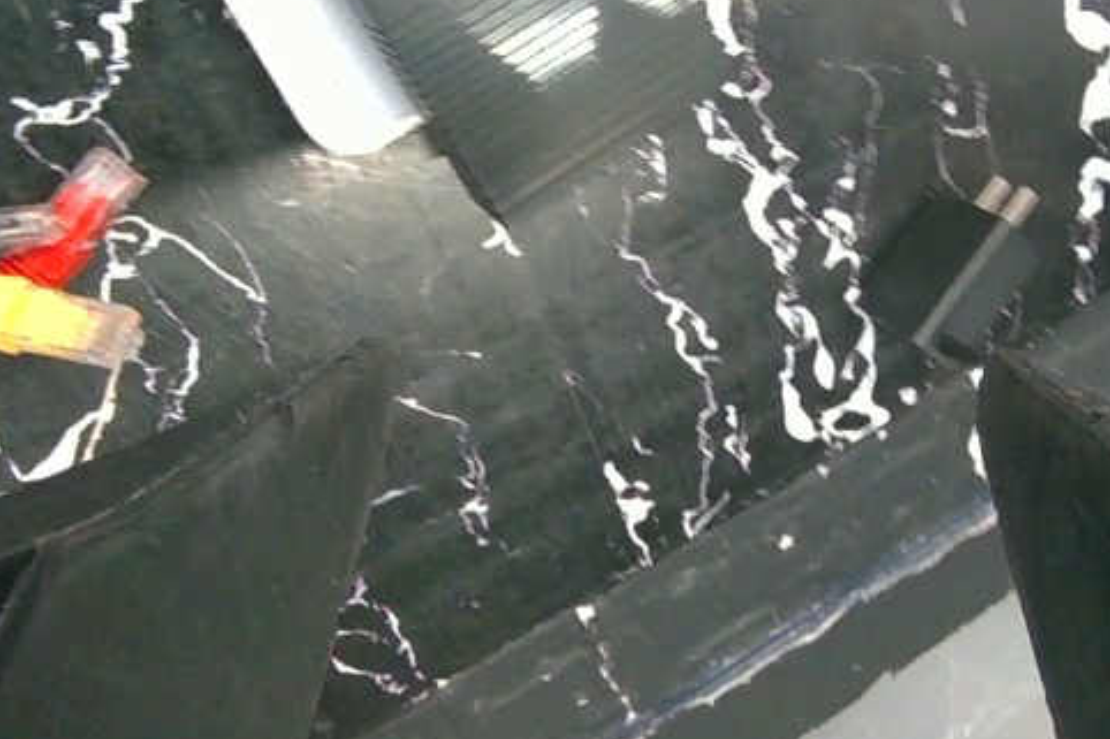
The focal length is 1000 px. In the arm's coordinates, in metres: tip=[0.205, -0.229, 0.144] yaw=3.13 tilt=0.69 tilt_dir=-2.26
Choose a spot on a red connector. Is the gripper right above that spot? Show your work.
Red connector: at (100, 187)
Going straight down, the gripper lands at: (511, 211)
Gap right in the image ≈ -0.079 m
Gap up in the image ≈ 0.006 m
Image right, in the arm's axes = (cos(yaw), sin(yaw)) = (cos(3.13), sin(3.13)) = (-1.000, 0.012)
Image up, in the arm's axes = (-sin(yaw), cos(yaw)) = (-0.012, -1.000)
Move = gap right · image right + gap up · image up = -0.079 · (-1.000, 0.012) + 0.006 · (-0.012, -1.000) = (0.079, -0.007) m
Target = tip + move = (0.205, -0.229) + (0.079, -0.007) = (0.284, -0.236) m
Distance to move = √(0.079² + (-0.007)²) = 0.079 m
Lined up (within 0.02 m)? 0.079 ≥ 0.02, so no
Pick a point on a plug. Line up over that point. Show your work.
Plug: at (954, 263)
Going straight down, the gripper lands at: (511, 211)
Gap right in the image ≈ 0.174 m
Gap up in the image ≈ -0.058 m
Image right, in the arm's axes = (cos(yaw), sin(yaw)) = (cos(3.13), sin(3.13)) = (-1.000, 0.012)
Image up, in the arm's axes = (-sin(yaw), cos(yaw)) = (-0.012, -1.000)
Move = gap right · image right + gap up · image up = 0.174 · (-1.000, 0.012) + (-0.058) · (-0.012, -1.000) = (-0.173, 0.060) m
Target = tip + move = (0.205, -0.229) + (-0.173, 0.060) = (0.032, -0.169) m
Distance to move = √((-0.173)² + 0.060²) = 0.183 m
Lined up before moving (within 0.02 m)? 0.183 ≥ 0.02, so no
